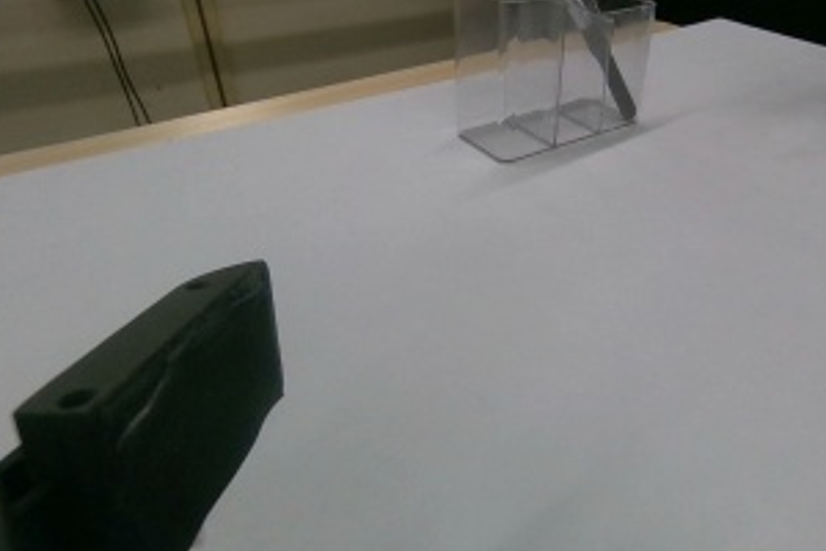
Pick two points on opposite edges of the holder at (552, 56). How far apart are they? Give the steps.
Real size ~ 13.0 cm
Edges: (454, 68), (644, 58)
Size in pixels = sqrt((644 - 454)**2 + (68 - 58)**2) = 190 px
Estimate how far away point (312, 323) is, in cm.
25.7
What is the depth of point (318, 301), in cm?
26.9
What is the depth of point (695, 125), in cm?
44.1
